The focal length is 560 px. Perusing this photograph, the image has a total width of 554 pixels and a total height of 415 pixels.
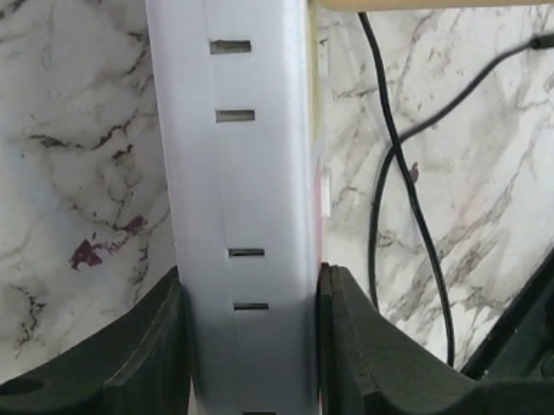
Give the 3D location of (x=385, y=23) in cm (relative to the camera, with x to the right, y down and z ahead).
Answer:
(4.4, -7.4, 22.3)

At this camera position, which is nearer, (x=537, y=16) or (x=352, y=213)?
(x=352, y=213)

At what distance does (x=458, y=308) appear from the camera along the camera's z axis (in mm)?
312

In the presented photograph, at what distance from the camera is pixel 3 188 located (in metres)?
0.15

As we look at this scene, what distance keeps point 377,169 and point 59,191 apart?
0.13 metres

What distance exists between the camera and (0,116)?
142mm

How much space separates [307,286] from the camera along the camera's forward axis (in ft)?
0.40

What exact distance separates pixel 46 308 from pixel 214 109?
0.288 feet

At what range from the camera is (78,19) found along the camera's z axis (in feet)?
0.49

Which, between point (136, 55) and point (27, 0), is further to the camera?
point (136, 55)

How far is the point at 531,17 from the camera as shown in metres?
0.29

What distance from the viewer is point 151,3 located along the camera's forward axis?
107 mm

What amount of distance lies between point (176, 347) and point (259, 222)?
0.03 meters

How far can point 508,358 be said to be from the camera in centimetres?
36.6

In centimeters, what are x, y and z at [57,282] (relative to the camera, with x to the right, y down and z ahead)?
(-6.3, 2.2, 16.2)

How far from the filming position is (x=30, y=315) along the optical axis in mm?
159

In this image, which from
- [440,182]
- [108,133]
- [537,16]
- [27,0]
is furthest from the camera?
[537,16]

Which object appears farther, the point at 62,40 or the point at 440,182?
the point at 440,182

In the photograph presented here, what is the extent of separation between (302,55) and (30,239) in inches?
3.69

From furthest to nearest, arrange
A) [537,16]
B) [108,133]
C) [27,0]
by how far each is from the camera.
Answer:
[537,16], [108,133], [27,0]

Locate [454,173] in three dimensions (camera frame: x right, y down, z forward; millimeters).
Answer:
(89, -17, 278)

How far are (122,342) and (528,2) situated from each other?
0.10m

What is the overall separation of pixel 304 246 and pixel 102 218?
0.07 m
